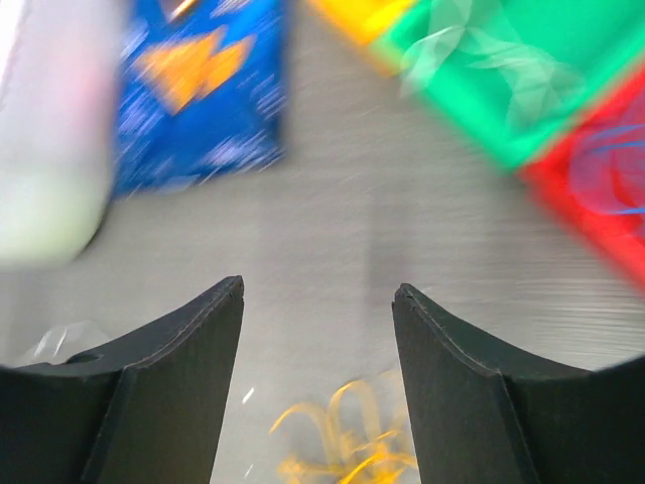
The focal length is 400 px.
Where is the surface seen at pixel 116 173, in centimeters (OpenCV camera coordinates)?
(-19.6, -6.4, 37.1)

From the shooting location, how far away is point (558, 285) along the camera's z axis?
27.0cm

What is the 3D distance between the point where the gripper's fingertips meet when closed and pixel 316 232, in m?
0.184

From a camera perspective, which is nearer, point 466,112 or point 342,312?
point 466,112

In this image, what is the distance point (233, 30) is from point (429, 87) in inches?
8.33

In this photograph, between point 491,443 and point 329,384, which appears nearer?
point 491,443

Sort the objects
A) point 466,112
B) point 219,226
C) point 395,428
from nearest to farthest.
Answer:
point 466,112
point 395,428
point 219,226

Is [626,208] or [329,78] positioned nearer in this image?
[626,208]

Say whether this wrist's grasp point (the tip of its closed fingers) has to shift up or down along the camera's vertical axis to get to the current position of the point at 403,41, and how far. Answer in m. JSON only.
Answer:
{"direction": "up", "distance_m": 0.145}

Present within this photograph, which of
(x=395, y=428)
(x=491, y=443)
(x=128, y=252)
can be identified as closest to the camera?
(x=491, y=443)

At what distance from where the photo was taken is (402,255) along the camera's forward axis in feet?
1.006

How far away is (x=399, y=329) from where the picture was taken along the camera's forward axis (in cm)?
13.8

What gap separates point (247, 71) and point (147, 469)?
0.330 meters

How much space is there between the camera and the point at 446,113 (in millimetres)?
231

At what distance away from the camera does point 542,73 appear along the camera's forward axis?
273mm

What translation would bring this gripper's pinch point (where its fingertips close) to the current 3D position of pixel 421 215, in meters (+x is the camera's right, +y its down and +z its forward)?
(0.078, -0.038, 0.155)

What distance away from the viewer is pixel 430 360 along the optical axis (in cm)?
9.9

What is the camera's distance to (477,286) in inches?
11.31

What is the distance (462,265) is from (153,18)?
1.167 feet

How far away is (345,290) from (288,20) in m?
0.250

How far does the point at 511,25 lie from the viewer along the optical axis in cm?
29.2

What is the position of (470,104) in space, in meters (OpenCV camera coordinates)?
(0.085, -0.080, 0.228)

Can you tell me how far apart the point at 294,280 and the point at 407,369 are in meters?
0.215

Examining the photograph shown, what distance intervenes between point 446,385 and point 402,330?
0.149ft

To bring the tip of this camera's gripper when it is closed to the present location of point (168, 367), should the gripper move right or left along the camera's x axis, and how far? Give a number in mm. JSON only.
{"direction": "left", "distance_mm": 29}

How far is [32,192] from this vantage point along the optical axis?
32.4 centimetres

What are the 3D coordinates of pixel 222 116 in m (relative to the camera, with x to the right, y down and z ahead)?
(-0.087, -0.107, 0.336)
